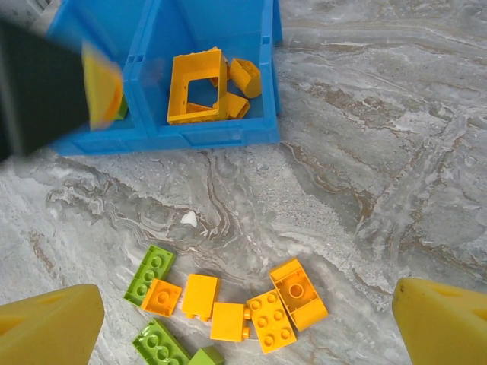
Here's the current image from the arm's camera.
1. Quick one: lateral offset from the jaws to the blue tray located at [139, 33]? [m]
0.123 m left.
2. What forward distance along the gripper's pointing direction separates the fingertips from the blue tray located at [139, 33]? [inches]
About 12.6 in.
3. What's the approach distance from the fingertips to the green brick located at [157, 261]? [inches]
About 7.6 in.
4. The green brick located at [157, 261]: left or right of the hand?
Left.
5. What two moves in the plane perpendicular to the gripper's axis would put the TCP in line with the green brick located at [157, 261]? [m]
0.097 m left and 0.150 m down.
